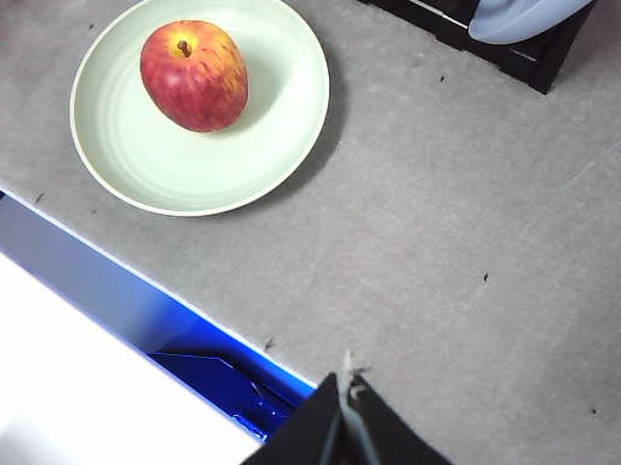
the apple width, estimated: 69 mm
camera proximity the apple vs the green plate: The apple
